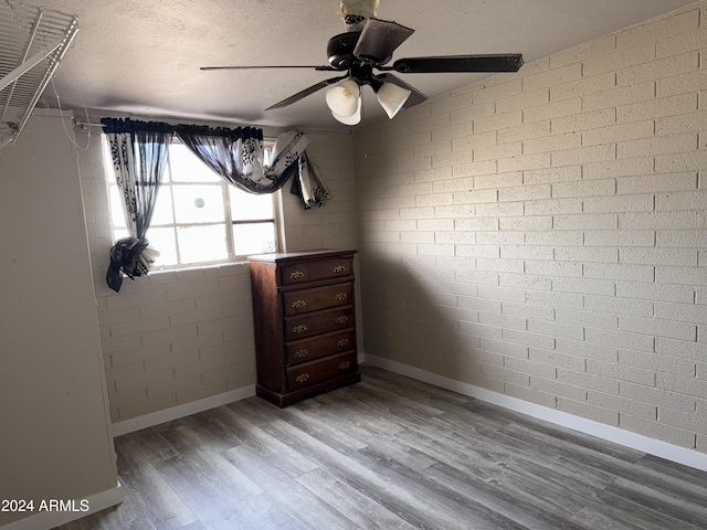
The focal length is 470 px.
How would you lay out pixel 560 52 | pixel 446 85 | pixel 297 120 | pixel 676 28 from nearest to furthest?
1. pixel 676 28
2. pixel 560 52
3. pixel 446 85
4. pixel 297 120

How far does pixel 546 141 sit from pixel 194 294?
272 centimetres

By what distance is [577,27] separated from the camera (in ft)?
7.97

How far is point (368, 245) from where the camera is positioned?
4484 mm

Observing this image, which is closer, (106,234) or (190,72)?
(190,72)

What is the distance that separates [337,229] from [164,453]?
239cm

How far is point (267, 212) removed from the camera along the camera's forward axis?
4.16 meters

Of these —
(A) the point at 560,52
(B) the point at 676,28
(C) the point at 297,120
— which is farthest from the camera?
(C) the point at 297,120

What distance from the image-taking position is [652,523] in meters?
2.08

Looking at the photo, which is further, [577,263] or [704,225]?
[577,263]

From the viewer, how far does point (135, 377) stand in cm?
338

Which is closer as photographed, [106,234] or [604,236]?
[604,236]

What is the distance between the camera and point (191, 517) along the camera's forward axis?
2.33 metres

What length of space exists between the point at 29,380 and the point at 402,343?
2.81 meters

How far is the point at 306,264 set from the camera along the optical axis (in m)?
3.70

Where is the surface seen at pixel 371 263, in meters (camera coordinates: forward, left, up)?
(4.47, -0.17, 0.02)

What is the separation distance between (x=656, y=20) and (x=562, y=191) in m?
0.97

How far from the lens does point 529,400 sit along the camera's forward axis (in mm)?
3219

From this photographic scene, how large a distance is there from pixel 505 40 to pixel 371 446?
2.47 metres

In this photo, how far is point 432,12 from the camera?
82.5 inches

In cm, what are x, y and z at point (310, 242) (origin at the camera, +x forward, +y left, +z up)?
(431, 39, 21)

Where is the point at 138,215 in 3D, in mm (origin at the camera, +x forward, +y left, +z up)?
(3320, 1519, 348)

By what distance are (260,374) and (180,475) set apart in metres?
1.25
